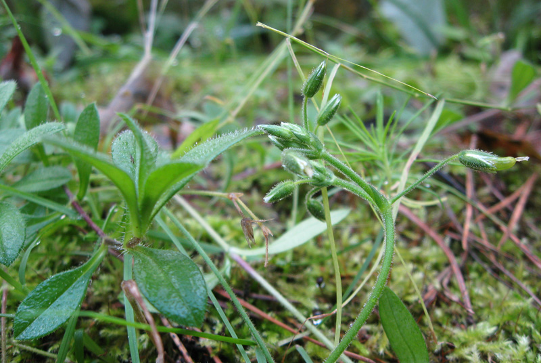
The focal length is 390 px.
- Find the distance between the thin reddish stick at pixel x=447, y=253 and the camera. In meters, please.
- 0.084m
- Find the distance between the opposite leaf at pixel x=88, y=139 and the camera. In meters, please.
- 0.067m
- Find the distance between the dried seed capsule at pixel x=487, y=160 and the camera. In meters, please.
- 0.055m
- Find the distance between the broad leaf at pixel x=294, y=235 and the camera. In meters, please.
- 0.074m
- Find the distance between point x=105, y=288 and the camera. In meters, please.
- 0.071m
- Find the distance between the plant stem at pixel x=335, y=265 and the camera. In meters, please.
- 0.061m
